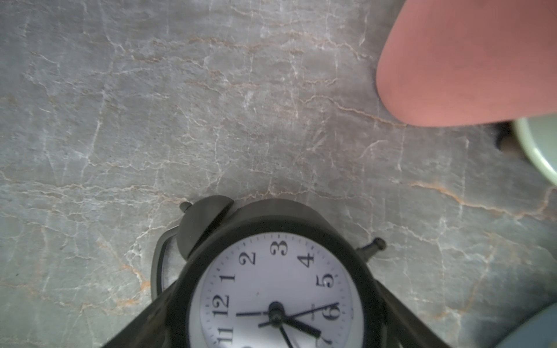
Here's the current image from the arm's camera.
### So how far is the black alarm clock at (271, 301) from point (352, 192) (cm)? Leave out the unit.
7.3

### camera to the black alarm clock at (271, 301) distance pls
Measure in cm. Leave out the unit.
7.3

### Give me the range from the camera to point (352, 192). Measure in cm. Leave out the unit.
11.7

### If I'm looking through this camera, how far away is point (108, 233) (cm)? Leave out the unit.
11.5

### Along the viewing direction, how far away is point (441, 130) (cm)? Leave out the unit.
11.7

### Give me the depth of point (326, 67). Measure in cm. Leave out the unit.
11.7

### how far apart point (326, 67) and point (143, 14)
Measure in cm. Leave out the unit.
11.4

